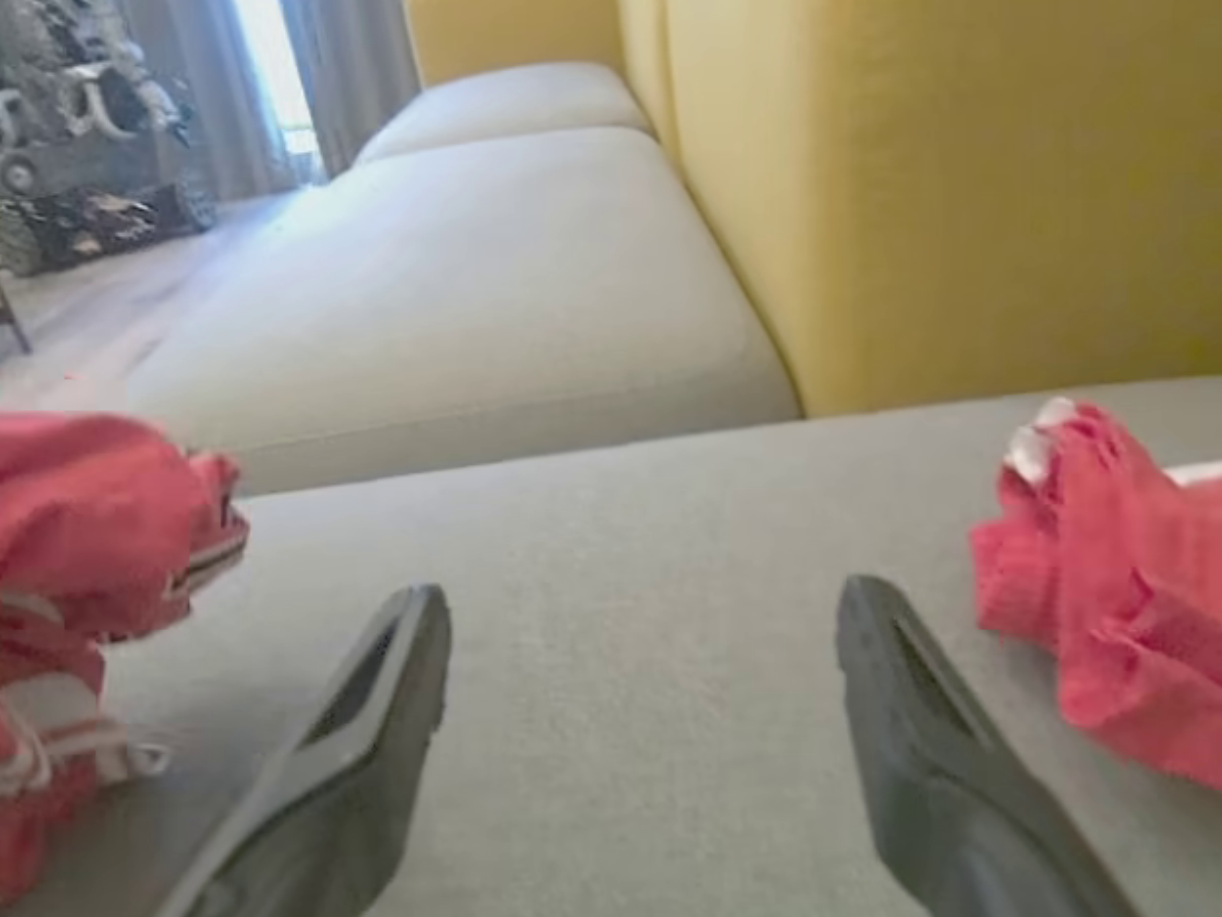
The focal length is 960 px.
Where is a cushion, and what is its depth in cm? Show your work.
Location: (483, 313)
Endpoints: (161, 347), (724, 268)
Apparent span = √((724 − 161)² + (347 − 268)²) = 569 px
True span ≈ 49.3 cm
Distance from the camera = focal length × true span / apparent span = 960 × 49.3 / 569 = 83.2 cm
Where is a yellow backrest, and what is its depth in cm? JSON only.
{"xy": [988, 34], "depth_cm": 52.1}
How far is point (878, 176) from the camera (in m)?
0.569
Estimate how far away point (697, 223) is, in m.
1.020
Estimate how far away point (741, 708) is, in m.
0.302
